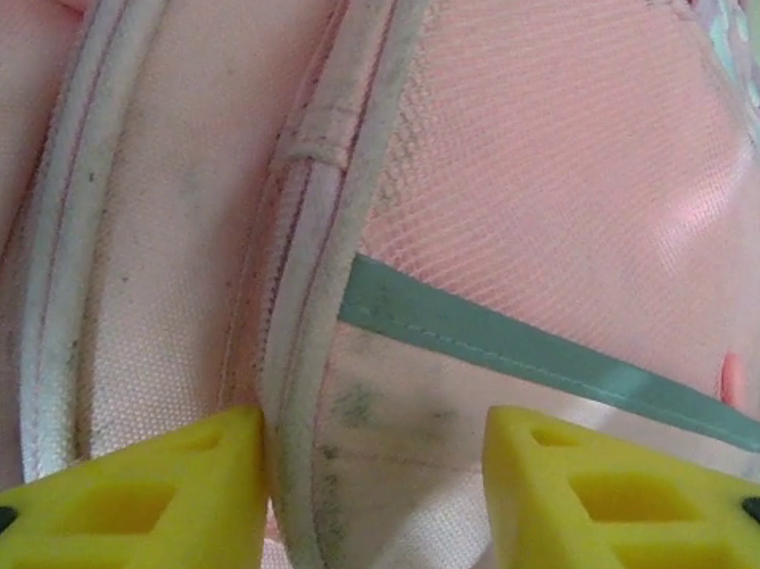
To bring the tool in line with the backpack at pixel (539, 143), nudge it right.
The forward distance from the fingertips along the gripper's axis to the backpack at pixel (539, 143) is 5.0 cm.
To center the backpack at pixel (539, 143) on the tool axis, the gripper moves 3.2 cm to the right and 2.8 cm up.
